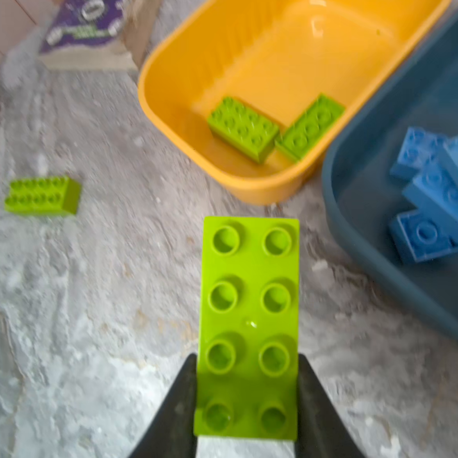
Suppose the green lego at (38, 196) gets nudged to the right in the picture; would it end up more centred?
Yes
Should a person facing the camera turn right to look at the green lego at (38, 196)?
Yes
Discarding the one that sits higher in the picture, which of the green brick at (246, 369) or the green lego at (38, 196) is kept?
The green brick
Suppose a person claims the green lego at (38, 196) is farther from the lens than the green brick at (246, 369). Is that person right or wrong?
Right
